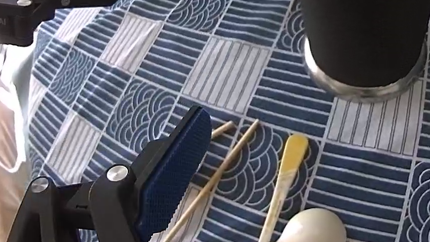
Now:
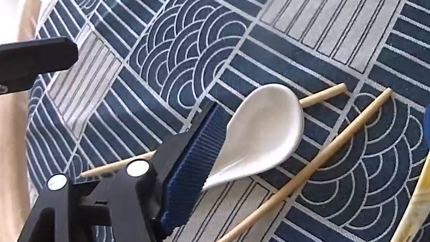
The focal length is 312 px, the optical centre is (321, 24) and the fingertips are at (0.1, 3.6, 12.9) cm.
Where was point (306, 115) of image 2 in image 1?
[213, 142]
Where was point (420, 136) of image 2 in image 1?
[281, 144]
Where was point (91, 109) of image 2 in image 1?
[84, 166]
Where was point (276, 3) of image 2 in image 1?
[190, 82]
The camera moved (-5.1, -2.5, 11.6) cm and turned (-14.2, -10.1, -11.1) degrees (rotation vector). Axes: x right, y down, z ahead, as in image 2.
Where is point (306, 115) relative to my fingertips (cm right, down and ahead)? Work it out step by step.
Match in image 1: (213, 142)
Lens distortion: too large to triangulate
Depth ~ 15.8 cm
Right of the camera = (x - centre x) * depth / focal length = (306 - 321) * 15.8 / 312 = -0.8 cm
Down from the camera = (y - centre y) * depth / focal length = (115 - 24) * 15.8 / 312 = 4.6 cm
From the fingertips = (right, down, depth) - fingertips = (-0.8, 4.6, 15.8) - (0.1, 3.6, 12.9) = (-0.9, 1.0, 2.9) cm
Is that point where the fingertips would close? no
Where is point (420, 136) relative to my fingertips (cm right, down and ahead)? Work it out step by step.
Match in image 1: (281, 144)
Lens distortion: too large to triangulate
Depth ~ 14.5 cm
Right of the camera ~ 5.0 cm
Down from the camera ~ 5.7 cm
From the fingertips = (right, down, depth) - fingertips = (5.0, 5.7, 14.5) - (0.1, 3.6, 12.9) = (4.9, 2.1, 1.6) cm
Is that point where the fingertips would close? no
